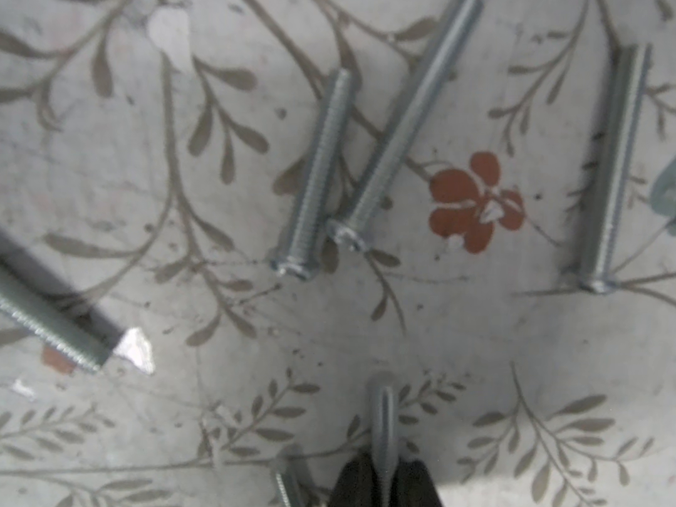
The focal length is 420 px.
Who is nearer to the camera, the surface at (x=193, y=442) or the surface at (x=398, y=146)? the surface at (x=398, y=146)
I want to know how far the surface at (x=36, y=176) is from the surface at (x=121, y=144). about 1.5 cm
For this photo, is the surface at (x=621, y=499) or the surface at (x=121, y=144) closer to the camera? the surface at (x=121, y=144)
How far into the scene is the surface at (x=196, y=258), counting from the camera? about 8.1 cm
From where this photo was taken, how far away is the surface at (x=36, y=176)? about 7.6 cm
